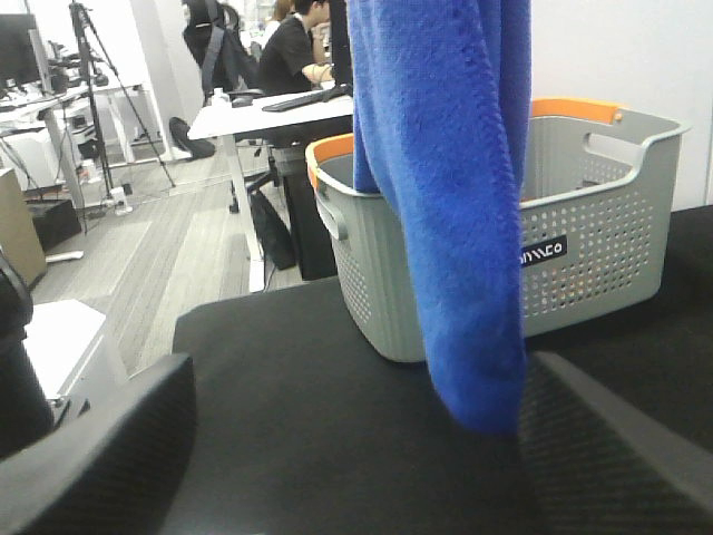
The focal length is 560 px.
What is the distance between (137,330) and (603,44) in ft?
6.889

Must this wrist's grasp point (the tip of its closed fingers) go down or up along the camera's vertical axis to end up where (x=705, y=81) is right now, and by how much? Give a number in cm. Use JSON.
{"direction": "up", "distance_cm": 27.1}

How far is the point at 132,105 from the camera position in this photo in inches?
190.03

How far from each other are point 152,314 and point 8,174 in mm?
1169

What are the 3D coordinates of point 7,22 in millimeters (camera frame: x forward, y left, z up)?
(3275, 2036, 1314)

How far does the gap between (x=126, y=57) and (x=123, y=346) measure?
3449 millimetres

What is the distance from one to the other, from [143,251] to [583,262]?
300.6 centimetres

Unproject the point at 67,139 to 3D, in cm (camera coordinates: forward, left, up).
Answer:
(388.8, 199.8, 74.9)

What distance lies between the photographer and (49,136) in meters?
3.809

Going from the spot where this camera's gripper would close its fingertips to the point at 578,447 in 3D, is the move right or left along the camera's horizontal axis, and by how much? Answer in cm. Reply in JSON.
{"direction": "right", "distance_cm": 3.8}

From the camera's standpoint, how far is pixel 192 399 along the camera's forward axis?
0.119 m

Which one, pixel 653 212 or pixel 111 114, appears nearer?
pixel 653 212

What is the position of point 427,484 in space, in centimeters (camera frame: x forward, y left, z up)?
(41.1, -5.2, -17.3)

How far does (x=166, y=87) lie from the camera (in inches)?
206.77

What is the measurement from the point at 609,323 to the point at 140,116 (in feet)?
17.067

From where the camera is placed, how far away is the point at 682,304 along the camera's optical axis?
0.555m

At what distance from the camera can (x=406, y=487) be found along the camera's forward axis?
41.3cm

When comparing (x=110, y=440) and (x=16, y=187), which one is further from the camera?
(x=16, y=187)

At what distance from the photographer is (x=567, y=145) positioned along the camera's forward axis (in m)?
0.723

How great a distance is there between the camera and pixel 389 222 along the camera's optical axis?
0.476 m

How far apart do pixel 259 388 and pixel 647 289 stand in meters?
0.399

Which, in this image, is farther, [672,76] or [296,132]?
[296,132]

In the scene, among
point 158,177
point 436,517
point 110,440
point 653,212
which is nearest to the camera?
point 110,440

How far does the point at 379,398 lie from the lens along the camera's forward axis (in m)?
0.504

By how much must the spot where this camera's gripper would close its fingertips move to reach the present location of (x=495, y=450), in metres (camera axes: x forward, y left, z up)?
(0.309, -0.106, -0.124)

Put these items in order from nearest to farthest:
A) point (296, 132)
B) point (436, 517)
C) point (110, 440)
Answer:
point (110, 440), point (436, 517), point (296, 132)

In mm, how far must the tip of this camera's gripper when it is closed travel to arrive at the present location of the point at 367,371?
431
